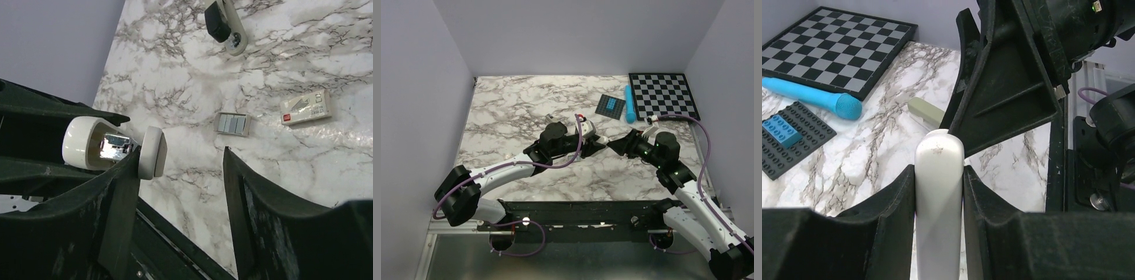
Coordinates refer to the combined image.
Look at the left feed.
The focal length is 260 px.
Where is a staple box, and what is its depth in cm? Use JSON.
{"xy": [305, 107], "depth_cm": 29.5}
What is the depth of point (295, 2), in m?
0.352
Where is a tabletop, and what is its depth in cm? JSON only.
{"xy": [330, 35], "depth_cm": 30.8}
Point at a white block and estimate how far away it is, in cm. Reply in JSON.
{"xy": [84, 143], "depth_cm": 13.0}
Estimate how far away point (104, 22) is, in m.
0.774
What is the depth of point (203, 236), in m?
0.379
